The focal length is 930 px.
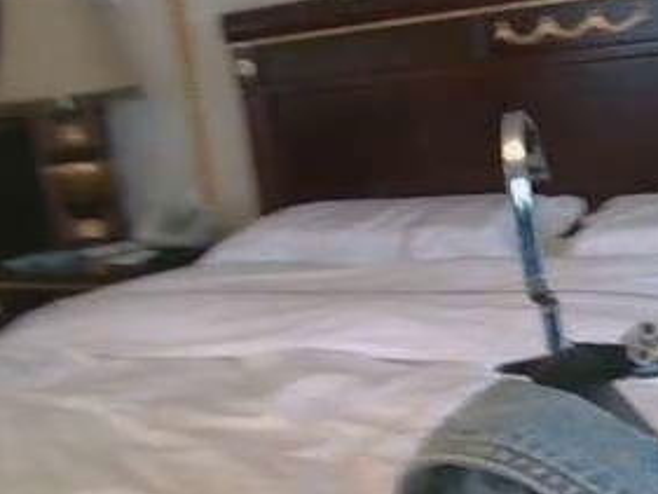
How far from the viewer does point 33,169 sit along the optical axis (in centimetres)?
383.3

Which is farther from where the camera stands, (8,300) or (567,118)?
(8,300)

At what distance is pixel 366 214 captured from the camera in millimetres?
2225

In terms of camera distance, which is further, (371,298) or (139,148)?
(139,148)

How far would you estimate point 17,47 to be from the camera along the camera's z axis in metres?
2.646

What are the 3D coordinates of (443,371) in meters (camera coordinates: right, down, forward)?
(0.150, 0.161, 1.184)

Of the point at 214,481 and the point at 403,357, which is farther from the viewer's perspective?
the point at 403,357

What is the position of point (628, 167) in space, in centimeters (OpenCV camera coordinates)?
(68.9, -18.3, 209.2)

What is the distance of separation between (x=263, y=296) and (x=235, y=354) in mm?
153

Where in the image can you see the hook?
(528, 223)

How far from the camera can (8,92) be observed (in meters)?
2.657

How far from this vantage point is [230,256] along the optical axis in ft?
7.314

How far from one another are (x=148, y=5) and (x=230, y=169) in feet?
1.738

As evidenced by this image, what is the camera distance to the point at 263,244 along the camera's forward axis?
2.214 metres

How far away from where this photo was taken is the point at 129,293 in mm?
1748

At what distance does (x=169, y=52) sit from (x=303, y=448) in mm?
2005

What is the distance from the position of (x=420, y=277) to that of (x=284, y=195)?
118.0 cm

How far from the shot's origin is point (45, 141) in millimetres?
2845
